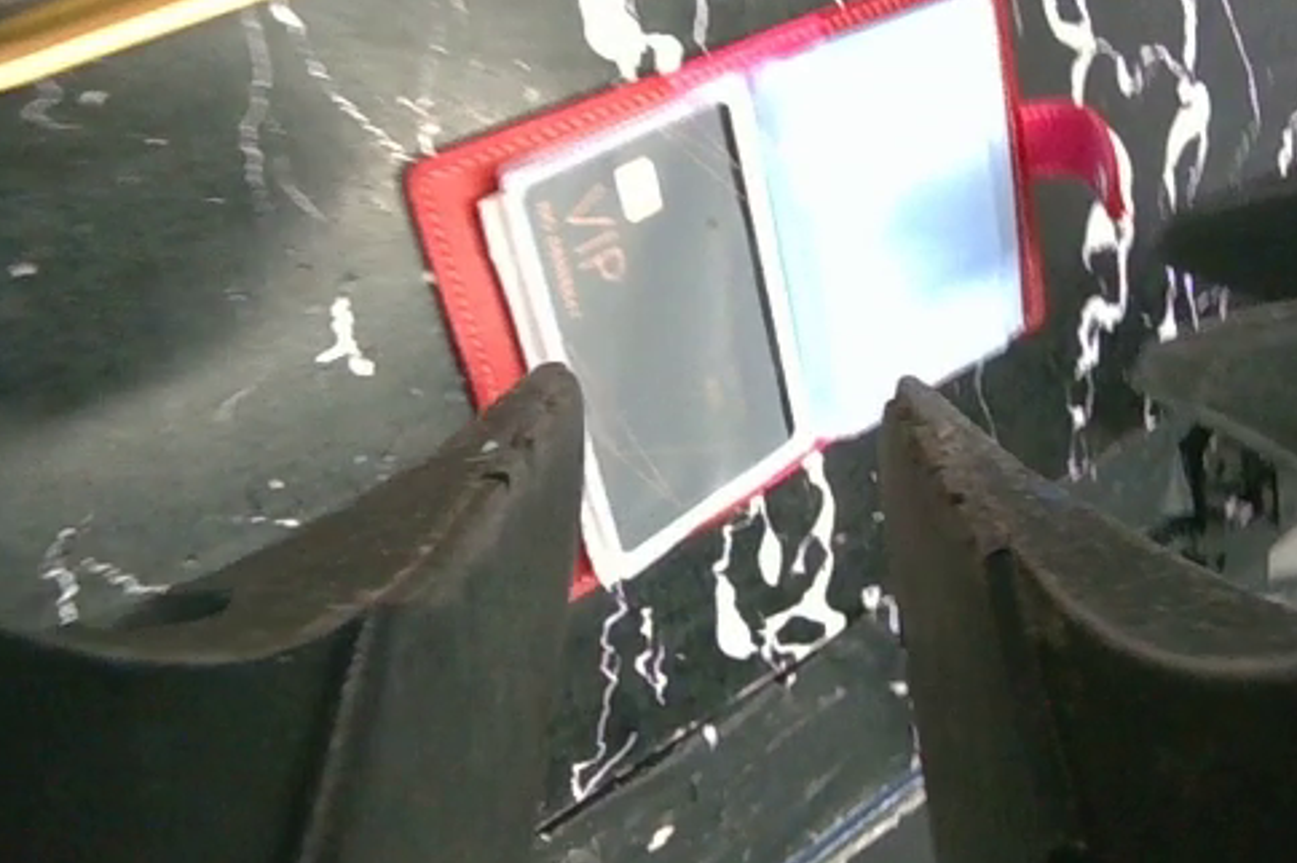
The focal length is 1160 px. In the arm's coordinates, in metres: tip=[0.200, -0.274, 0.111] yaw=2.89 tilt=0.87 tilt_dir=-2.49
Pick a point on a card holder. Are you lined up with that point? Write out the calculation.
Card holder: pixel (738, 237)
Where the gripper would land, going straight down: (449, 263)
Offset right in the picture ~ 0.064 m
Offset up in the picture ~ -0.002 m
Picture right, in the arm's axes = (cos(yaw), sin(yaw)) = (cos(2.89), sin(2.89)) = (-0.969, 0.249)
Picture up, in the arm's axes = (-sin(yaw), cos(yaw)) = (-0.249, -0.969)
Move = offset right * picture right + offset up * picture up = 0.064 * (-0.969, 0.249) + (-0.002) * (-0.249, -0.969) = (-0.062, 0.018) m
Target = tip + move = (0.200, -0.274) + (-0.062, 0.018) = (0.138, -0.256) m
Length of the move = sqrt((-0.062)**2 + 0.018**2) = 0.065 m
Lined up (within 0.02 m)? 0.065 >= 0.02, so no
